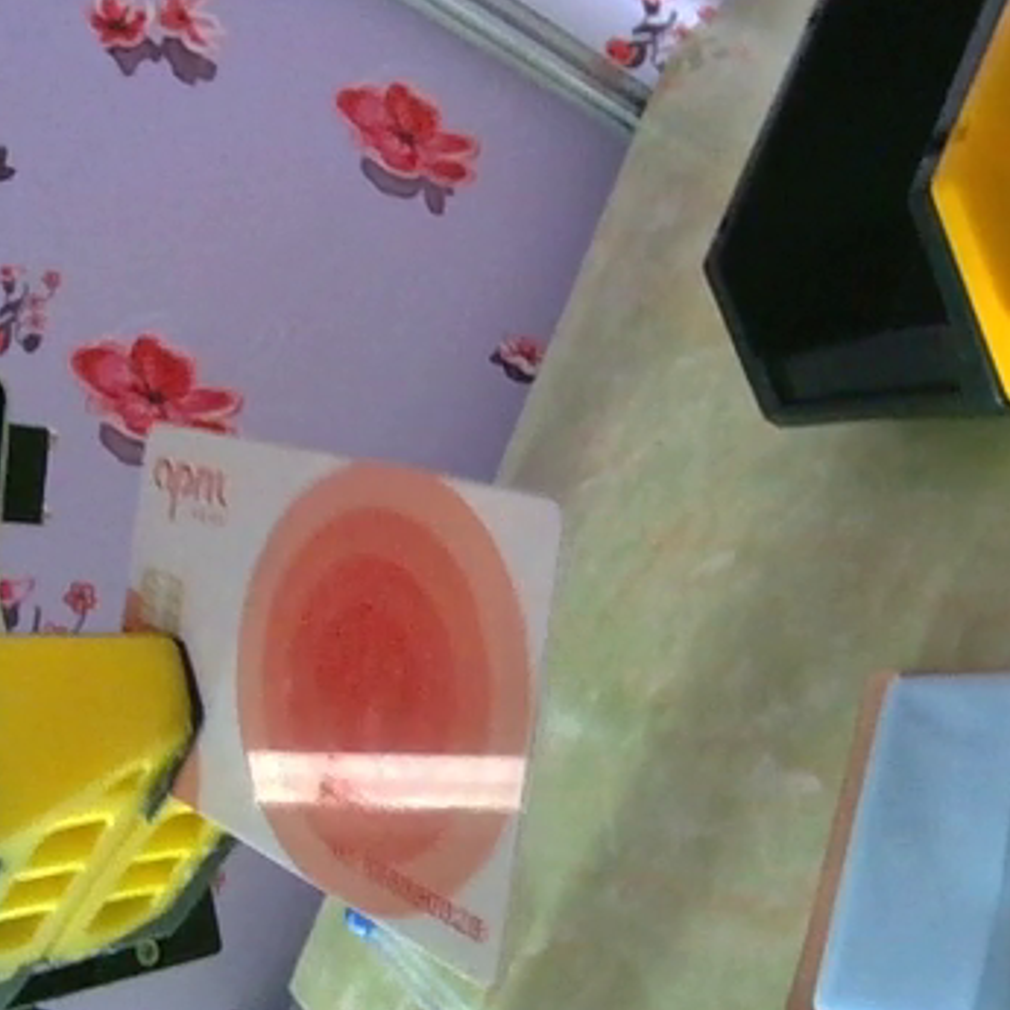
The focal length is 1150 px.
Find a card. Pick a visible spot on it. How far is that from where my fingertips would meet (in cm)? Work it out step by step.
Where the fingertips would meet: pixel (483, 899), depth ≈ 9.3 cm
Card: pixel (358, 604), depth ≈ 14.1 cm
Ahead = object depth - fingertip depth = 14.1 - 9.3 = 4.8 cm
Right of the fingertips ≈ -1.4 cm
Down from the fingertips ≈ -1.8 cm
Total distance = sqrt(ahead^2 + right^2 + down^2) = sqrt(4.8^2 + (-1.4)^2 + (-1.8)^2) = 5.3 cm
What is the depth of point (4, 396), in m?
0.242
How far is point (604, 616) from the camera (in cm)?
54.0
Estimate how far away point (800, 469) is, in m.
0.448
